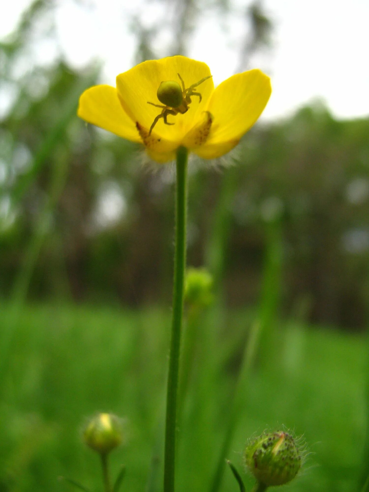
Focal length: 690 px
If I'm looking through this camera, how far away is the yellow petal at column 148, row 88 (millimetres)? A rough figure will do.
Roughly 89 mm
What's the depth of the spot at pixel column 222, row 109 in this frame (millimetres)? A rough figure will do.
Roughly 91 mm
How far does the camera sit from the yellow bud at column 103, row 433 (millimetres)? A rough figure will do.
Roughly 103 mm
